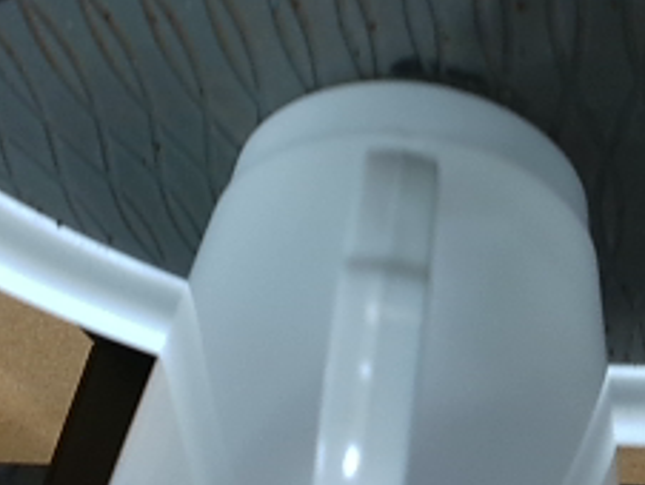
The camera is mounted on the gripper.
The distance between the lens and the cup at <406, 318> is 0.074 metres.
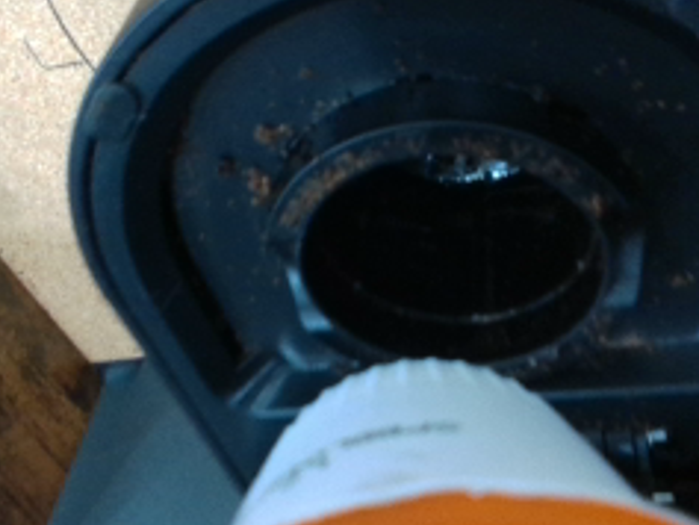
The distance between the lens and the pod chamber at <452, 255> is 0.171 metres.
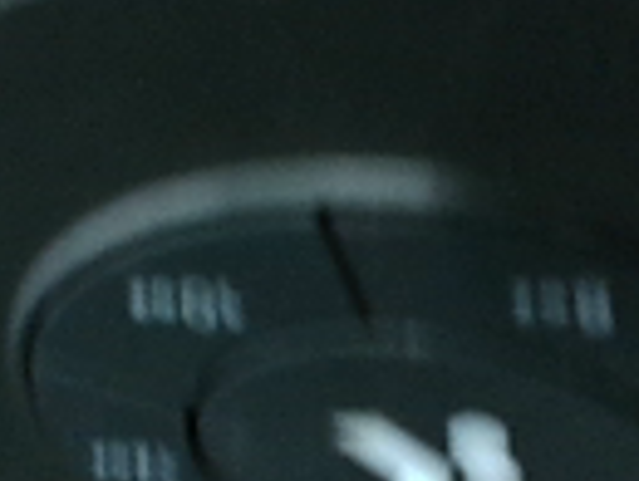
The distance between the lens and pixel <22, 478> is 0.133 metres.
